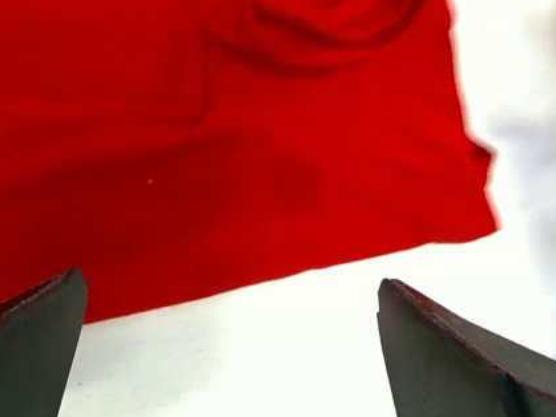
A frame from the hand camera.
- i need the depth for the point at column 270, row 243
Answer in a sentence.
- The distance between the lens and the point at column 270, row 243 is 292 millimetres.
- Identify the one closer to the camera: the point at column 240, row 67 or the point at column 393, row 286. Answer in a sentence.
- Looking at the point at column 240, row 67 and the point at column 393, row 286, what sits nearer the lens is the point at column 393, row 286.
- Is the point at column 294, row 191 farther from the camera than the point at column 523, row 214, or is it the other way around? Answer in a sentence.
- As for the point at column 294, row 191 and the point at column 523, row 214, the farther away is the point at column 523, row 214.
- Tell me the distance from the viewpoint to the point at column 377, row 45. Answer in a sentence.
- The range from the camera to the point at column 377, row 45 is 310 millimetres.
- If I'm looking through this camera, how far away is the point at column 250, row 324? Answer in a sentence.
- The point at column 250, row 324 lies at roughly 294 millimetres from the camera.
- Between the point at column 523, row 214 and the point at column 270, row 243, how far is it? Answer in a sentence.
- A string stretched from the point at column 270, row 243 to the point at column 523, row 214 would measure 287 millimetres.
